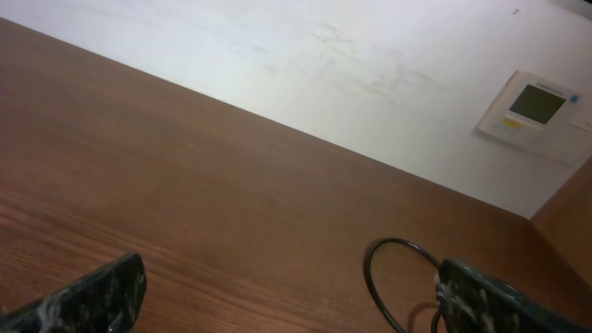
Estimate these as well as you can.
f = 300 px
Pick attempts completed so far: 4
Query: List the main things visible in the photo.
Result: A brown wood-look surface, a black cable, a white wall, a white wall-mounted panel with a dark screen, and two dark gripper fingers are visible.
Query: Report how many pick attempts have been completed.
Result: 4 pick attempts have been completed.
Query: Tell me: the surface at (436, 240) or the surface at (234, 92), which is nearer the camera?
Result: the surface at (436, 240)
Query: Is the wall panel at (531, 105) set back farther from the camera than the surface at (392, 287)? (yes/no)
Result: yes
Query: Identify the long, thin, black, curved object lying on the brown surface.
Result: It looks like a black cable.
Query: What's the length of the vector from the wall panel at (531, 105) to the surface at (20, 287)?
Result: 74.6cm
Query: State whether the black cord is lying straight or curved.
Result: Curved
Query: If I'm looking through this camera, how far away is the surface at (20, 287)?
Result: 21.5cm
